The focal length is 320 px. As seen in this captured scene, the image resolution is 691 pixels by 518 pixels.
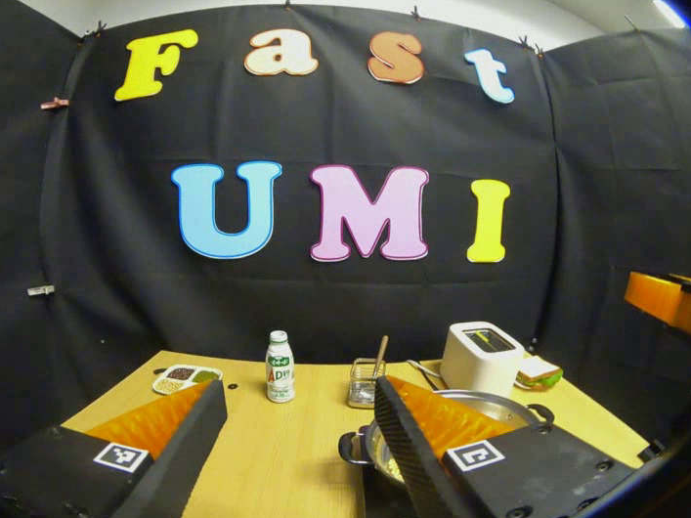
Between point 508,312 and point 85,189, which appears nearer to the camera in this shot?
point 85,189

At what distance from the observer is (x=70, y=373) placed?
719mm

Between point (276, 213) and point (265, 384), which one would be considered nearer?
point (265, 384)

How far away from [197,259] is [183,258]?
0.046 meters

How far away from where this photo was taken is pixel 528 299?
0.980 m

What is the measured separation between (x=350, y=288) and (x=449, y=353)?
1.174 ft

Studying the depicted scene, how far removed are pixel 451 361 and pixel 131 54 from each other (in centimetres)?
153.2

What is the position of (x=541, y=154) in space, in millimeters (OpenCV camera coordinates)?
(750, -412, 938)

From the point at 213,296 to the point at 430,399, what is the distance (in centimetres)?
85.5

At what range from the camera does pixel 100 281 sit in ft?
2.518

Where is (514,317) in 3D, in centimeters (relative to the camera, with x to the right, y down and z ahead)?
(60.2, 23.6, 97.5)

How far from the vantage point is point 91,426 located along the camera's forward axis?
15.19 inches

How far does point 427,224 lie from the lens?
2.986 ft

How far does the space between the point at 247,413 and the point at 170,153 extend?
2.760ft

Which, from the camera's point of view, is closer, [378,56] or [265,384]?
[265,384]

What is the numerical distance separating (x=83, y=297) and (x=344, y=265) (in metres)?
0.855

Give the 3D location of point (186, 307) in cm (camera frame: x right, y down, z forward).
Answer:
(-47.1, 17.3, 84.2)

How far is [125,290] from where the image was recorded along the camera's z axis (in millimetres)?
793

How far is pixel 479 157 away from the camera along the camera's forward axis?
90.7 cm

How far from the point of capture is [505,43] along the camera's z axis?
0.869m

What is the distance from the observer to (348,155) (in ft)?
2.875
